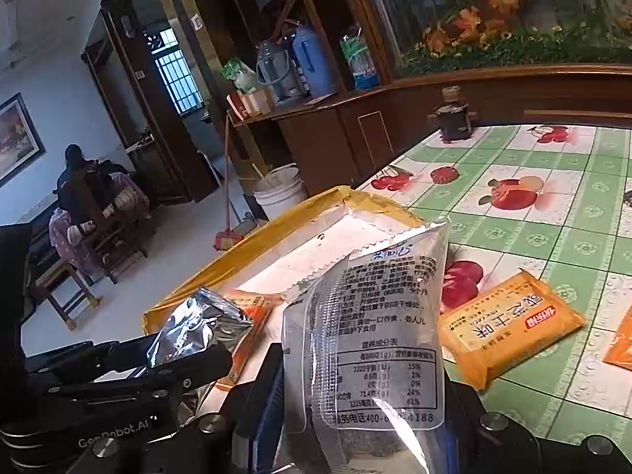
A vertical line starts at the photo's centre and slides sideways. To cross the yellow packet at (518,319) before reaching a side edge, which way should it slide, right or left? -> right
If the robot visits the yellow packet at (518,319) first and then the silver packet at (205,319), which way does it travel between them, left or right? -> left
